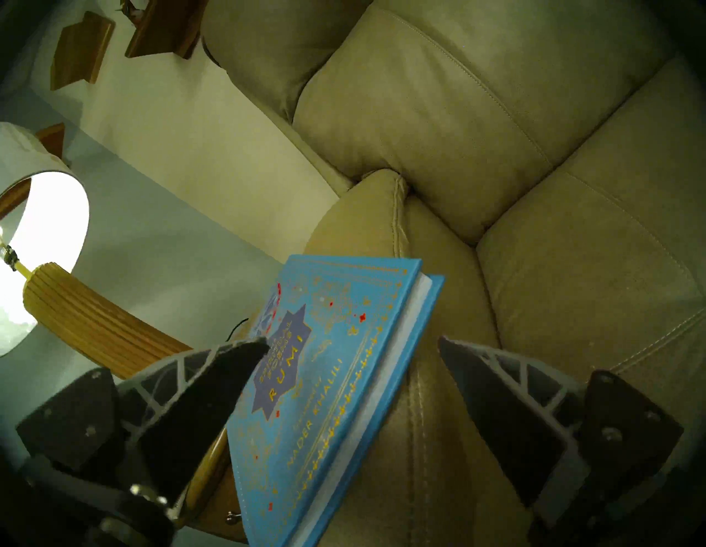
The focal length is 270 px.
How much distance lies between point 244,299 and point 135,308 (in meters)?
0.406

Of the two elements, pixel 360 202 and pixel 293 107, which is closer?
pixel 360 202

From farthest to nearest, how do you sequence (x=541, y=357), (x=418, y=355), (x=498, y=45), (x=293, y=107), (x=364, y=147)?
(x=293, y=107), (x=364, y=147), (x=498, y=45), (x=541, y=357), (x=418, y=355)

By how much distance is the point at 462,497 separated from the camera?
95 mm

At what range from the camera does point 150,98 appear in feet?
3.002

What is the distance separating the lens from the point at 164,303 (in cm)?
89.3

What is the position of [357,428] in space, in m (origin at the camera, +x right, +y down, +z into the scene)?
(0.003, 0.063, 0.101)

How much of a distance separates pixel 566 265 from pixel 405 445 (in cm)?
23.4

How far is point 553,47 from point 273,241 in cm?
121.5

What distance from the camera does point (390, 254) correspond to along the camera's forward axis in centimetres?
20.4

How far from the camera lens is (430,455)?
100mm

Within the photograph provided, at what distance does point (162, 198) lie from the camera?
3.719 ft

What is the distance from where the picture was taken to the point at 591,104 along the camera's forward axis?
266 millimetres

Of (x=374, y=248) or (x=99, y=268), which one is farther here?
(x=99, y=268)

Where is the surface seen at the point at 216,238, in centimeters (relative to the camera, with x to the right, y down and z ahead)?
(-61.4, -13.6, 120.4)

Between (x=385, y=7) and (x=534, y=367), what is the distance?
0.470m

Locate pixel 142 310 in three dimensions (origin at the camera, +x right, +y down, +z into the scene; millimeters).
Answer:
(-701, 144, 831)

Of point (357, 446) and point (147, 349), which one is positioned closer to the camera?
point (357, 446)

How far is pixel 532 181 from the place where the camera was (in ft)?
1.144

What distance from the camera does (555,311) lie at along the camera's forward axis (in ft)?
0.704

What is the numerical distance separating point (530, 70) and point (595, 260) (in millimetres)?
235

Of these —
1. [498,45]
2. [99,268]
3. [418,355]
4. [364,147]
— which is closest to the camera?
[418,355]

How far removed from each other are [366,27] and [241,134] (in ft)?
2.604
